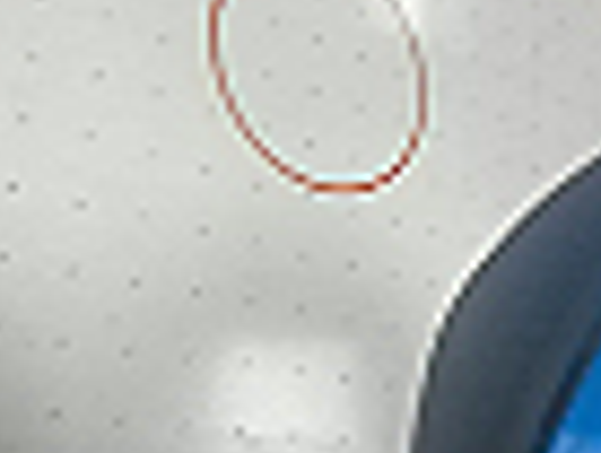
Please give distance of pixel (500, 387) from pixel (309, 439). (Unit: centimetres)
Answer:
Approximately 24.1 cm
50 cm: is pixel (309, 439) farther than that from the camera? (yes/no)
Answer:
No
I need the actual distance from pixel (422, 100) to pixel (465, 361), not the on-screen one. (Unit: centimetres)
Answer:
Approximately 30.6 cm
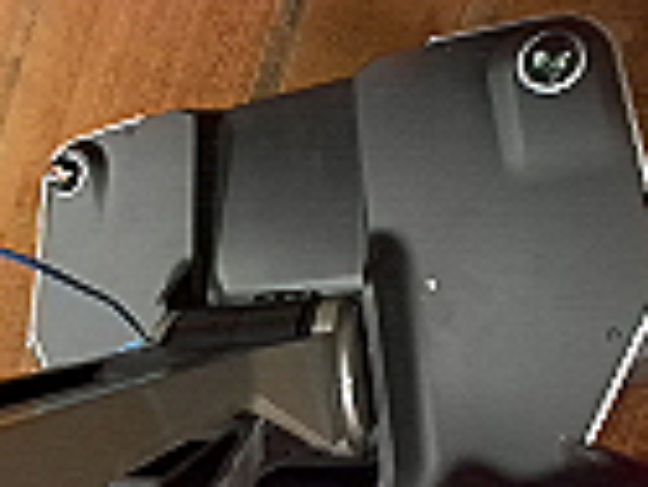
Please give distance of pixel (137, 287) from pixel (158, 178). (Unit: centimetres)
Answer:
Approximately 12.5 cm
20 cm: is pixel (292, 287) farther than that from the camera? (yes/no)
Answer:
Yes
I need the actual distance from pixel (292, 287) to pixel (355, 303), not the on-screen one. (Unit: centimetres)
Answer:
Approximately 10.7 cm
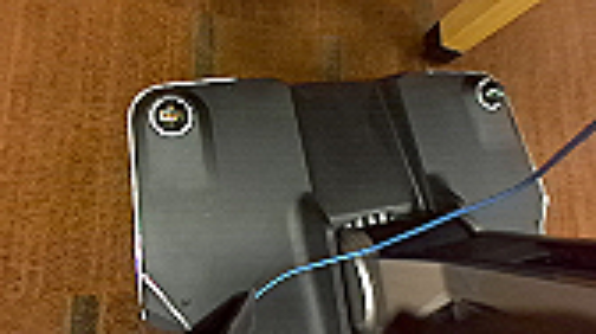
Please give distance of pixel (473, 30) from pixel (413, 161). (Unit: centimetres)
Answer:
Approximately 48.9 cm
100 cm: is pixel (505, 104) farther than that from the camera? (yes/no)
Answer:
No
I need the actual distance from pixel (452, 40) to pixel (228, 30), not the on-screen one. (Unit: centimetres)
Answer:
Approximately 57.6 cm
